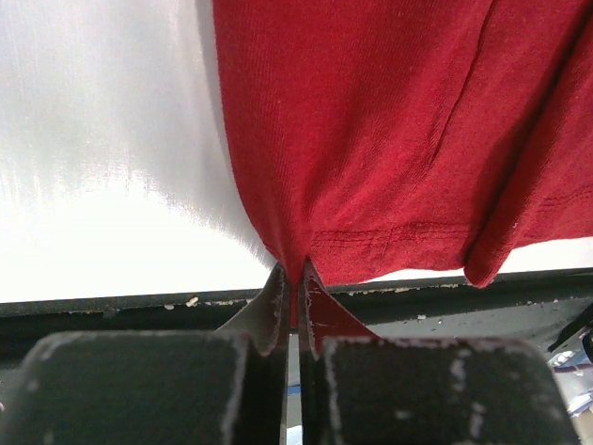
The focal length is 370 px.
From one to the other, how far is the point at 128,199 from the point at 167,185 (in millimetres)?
12

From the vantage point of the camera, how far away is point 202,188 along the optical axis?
11.4cm

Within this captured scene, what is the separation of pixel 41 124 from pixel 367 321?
16.4 cm

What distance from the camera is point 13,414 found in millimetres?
32

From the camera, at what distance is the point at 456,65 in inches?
4.41

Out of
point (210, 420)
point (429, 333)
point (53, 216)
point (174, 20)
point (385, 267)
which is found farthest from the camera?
point (429, 333)

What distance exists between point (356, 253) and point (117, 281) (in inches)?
3.57

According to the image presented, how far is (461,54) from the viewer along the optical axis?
0.362 ft

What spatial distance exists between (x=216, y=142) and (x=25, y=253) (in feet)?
0.219

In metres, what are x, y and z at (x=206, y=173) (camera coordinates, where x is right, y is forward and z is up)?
(-0.027, 0.111, 0.015)

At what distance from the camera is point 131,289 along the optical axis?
134 mm

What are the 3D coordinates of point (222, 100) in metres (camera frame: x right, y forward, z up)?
(-0.020, 0.098, 0.033)

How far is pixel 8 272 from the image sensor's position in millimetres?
113

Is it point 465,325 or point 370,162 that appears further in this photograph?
point 465,325

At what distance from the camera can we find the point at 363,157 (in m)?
0.121

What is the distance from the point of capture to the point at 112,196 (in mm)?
106

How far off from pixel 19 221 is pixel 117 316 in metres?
0.060

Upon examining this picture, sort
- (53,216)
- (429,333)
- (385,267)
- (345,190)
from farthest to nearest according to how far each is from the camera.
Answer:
(429,333) → (385,267) → (345,190) → (53,216)

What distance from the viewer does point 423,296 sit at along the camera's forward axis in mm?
213

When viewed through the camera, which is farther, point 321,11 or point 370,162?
point 370,162

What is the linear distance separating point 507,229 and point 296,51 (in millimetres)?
122

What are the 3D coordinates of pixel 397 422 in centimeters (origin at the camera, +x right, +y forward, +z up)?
(0.8, 3.1, -1.7)

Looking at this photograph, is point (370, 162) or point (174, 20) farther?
point (370, 162)
